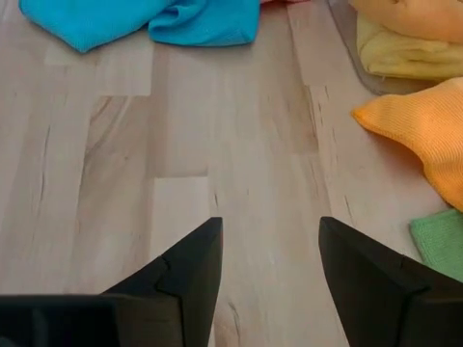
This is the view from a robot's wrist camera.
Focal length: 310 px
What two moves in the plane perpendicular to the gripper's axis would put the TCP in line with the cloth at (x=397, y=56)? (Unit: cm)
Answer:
12.3 right, 5.7 up
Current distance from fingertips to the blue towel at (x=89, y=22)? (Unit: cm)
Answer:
27.3
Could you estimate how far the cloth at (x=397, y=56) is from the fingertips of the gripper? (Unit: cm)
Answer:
24.2
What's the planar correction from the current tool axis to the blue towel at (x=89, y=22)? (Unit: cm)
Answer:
15.2 left, 8.6 up
